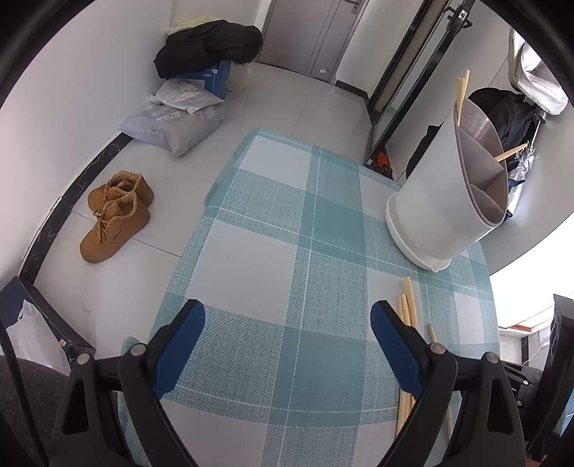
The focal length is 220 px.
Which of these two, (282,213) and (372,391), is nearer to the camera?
(372,391)

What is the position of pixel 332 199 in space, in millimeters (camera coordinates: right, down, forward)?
(49, -49, 236)

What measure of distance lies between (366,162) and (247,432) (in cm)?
111.7

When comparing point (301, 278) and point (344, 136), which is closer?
point (301, 278)

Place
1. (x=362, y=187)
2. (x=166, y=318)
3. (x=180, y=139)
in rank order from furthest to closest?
1. (x=180, y=139)
2. (x=362, y=187)
3. (x=166, y=318)

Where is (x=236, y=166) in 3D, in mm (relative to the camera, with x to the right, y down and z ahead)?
(-52, -82, 218)

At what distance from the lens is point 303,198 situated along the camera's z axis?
0.223 m

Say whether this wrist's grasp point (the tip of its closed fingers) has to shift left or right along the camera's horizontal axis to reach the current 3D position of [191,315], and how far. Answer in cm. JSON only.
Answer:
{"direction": "left", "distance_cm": 4.4}

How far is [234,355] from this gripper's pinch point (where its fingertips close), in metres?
0.052

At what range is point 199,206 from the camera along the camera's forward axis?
0.679 meters

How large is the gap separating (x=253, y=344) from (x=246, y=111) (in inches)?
49.37

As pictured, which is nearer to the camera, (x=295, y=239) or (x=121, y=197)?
(x=295, y=239)

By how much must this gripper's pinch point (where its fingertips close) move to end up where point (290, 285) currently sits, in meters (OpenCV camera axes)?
(0.003, -0.003, 0.039)

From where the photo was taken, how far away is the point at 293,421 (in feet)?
0.379

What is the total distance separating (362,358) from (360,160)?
3.756 ft

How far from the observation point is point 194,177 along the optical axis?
2.399 feet

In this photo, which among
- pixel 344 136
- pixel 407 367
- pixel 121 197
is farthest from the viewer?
pixel 344 136

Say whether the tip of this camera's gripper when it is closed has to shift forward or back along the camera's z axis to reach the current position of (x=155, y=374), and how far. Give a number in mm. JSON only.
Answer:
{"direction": "back", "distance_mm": 74}

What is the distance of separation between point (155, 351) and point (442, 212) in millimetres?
226

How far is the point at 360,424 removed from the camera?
4.81 inches

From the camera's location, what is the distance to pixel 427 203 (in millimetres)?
177

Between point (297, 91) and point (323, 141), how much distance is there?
75.9 cm

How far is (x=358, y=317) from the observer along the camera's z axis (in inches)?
6.78

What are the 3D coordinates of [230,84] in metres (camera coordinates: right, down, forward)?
(-0.364, -1.034, 1.118)

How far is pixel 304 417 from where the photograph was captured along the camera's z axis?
11.9 cm

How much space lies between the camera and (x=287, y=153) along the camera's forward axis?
25.5 cm

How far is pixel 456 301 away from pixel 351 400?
193 millimetres
